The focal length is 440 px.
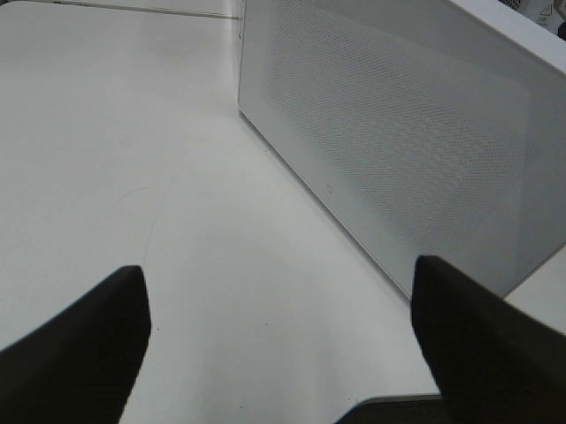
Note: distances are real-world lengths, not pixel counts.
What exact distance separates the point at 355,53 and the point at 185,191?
228mm

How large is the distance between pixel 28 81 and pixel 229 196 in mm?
308

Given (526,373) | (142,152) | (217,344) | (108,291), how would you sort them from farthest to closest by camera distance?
(142,152), (217,344), (108,291), (526,373)

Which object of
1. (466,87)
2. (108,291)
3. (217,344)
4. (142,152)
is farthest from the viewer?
(142,152)

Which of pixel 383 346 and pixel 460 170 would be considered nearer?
pixel 460 170

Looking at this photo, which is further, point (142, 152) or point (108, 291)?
point (142, 152)

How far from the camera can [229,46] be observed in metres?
0.639

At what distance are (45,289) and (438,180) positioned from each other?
32.9 centimetres

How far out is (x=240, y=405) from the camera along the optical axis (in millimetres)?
330

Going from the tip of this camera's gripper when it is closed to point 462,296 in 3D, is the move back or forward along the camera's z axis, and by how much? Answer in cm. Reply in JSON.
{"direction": "back", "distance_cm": 2.6}

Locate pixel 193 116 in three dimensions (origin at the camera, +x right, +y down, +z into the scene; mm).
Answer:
(-108, -94, 534)

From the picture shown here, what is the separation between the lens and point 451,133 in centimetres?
28.0

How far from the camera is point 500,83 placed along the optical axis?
24.1 centimetres

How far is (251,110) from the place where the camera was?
1.666 feet

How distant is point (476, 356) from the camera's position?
0.292ft

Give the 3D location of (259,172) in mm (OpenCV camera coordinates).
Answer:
(-24, -22, 483)

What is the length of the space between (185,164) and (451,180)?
0.289 m

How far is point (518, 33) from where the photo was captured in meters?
0.233

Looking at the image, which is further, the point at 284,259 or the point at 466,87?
the point at 284,259

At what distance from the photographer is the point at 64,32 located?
62.3 cm

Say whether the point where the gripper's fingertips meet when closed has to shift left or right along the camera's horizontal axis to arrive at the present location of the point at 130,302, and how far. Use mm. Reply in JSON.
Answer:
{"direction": "left", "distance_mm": 37}

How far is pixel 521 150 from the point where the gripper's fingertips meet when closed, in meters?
0.190

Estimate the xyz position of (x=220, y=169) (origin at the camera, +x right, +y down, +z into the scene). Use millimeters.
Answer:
(-67, -26, 482)

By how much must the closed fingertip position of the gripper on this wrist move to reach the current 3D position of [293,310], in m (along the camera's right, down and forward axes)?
(0.010, 0.071, 0.261)

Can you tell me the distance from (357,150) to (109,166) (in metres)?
0.268

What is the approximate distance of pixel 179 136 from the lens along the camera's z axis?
20.01 inches
